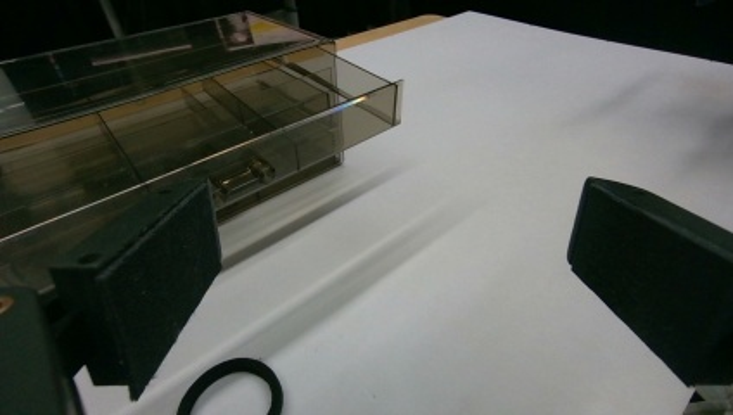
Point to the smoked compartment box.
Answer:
(172, 130)

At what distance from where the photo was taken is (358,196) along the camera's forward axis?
30.2 cm

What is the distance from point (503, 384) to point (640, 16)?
0.944 metres

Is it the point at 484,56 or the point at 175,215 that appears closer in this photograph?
the point at 175,215

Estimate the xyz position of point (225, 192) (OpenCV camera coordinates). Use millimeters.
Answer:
(-67, -7, 177)

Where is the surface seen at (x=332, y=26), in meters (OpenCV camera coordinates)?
(-0.242, -1.291, 2.666)

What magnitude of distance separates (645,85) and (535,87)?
0.129m

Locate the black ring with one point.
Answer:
(232,389)

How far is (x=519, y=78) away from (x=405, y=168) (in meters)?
0.249

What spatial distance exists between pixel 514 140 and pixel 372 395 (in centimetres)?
27.4

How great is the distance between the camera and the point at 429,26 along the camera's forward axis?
26.17 inches

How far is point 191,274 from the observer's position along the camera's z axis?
0.079 m

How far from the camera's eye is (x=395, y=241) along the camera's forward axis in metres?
0.263

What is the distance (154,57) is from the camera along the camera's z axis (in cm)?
29.1

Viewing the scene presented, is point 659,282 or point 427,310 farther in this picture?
point 427,310

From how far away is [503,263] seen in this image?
243mm

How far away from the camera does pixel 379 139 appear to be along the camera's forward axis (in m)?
0.370

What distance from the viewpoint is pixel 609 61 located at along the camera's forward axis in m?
0.509

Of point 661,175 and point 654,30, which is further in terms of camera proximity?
point 654,30
